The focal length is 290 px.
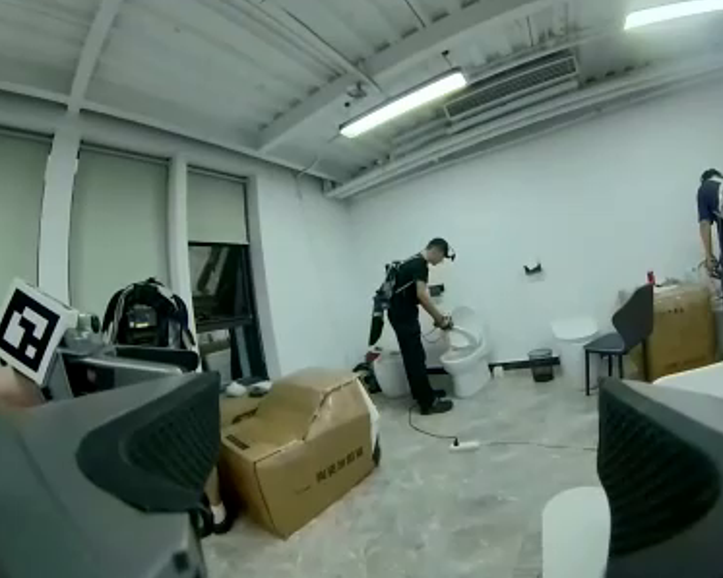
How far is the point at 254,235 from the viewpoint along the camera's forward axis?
2985 mm

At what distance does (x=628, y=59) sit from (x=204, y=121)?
4172 mm

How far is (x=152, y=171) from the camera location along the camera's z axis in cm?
226.0

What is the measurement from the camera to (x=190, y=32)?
54.13 inches

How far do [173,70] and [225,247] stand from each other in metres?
1.69

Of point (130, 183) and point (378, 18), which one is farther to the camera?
point (130, 183)

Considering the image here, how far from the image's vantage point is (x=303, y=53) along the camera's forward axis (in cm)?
175.6

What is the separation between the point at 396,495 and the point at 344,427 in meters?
0.47

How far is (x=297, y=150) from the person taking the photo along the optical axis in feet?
10.21

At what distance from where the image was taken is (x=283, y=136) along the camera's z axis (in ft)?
8.15

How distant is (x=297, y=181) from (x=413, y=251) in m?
1.67

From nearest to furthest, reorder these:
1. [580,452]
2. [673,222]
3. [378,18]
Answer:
[580,452], [378,18], [673,222]

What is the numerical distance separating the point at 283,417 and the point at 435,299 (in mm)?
2261

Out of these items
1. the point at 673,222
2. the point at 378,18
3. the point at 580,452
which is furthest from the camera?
the point at 673,222

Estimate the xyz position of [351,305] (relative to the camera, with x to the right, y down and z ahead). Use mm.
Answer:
(-127, 214, 3846)

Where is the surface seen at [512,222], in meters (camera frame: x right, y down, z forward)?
(1.602, -0.685, 2.813)

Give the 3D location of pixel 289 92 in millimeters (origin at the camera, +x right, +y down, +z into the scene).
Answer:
(-660, -1648, 2173)

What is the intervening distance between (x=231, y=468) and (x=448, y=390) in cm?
211.9

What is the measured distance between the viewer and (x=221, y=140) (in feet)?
7.98

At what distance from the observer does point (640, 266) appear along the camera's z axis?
208.9 centimetres

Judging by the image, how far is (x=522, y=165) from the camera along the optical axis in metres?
2.68

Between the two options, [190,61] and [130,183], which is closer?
[190,61]

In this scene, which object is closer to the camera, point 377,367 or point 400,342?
point 400,342
